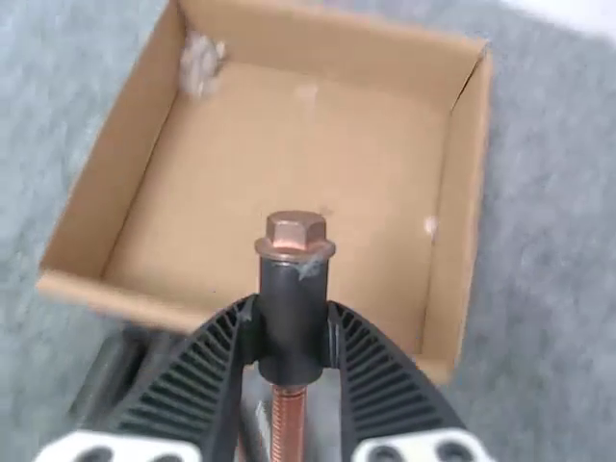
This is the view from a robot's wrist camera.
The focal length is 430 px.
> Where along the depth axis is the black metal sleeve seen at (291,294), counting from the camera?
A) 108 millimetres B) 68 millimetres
A
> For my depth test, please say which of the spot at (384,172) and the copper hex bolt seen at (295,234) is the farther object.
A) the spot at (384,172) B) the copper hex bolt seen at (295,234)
A
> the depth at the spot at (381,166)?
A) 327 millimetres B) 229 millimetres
B
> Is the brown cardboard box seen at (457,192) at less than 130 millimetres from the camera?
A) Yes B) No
B
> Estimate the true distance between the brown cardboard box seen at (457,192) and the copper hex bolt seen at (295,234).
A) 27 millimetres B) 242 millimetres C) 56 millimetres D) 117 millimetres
D
